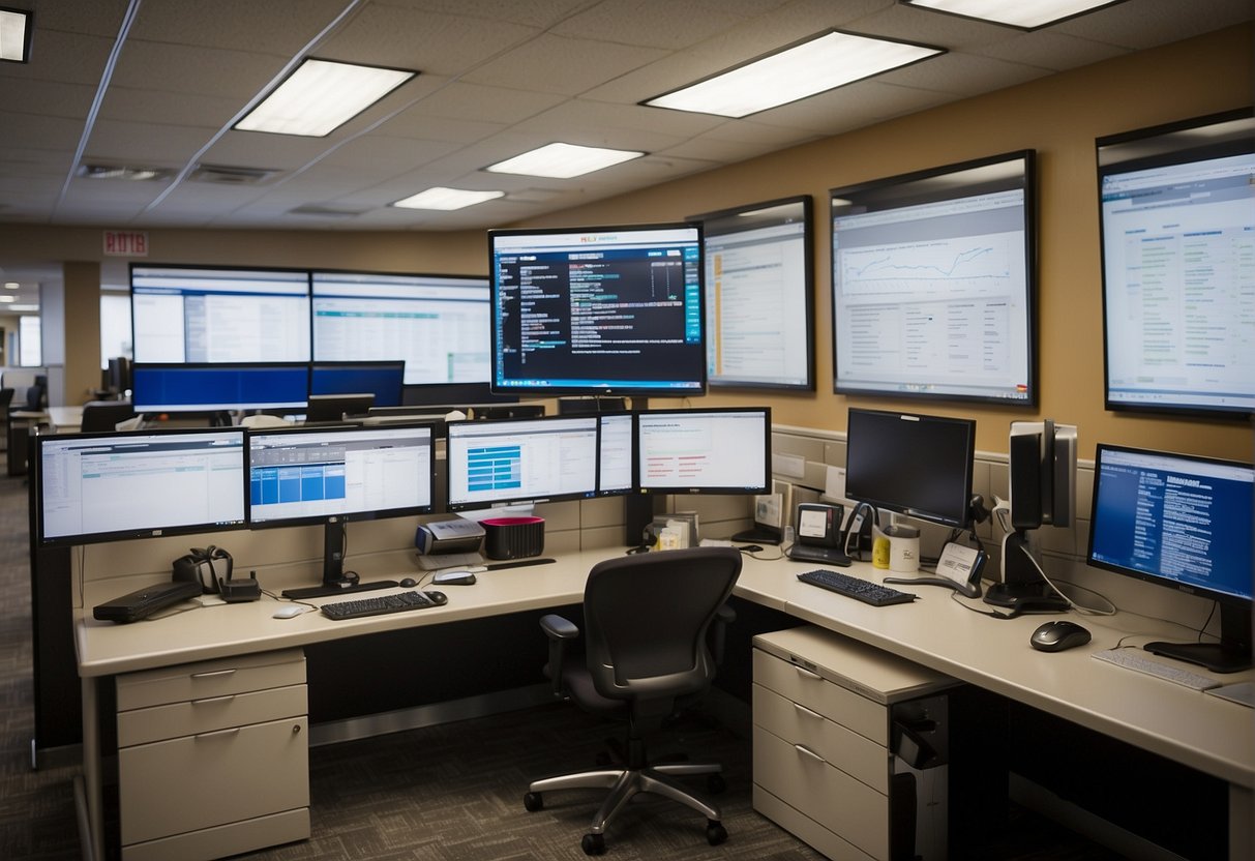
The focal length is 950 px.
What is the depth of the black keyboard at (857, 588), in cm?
285.2
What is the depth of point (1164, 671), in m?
2.156
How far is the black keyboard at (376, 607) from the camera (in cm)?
269.1
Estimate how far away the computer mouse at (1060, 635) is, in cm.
232.4
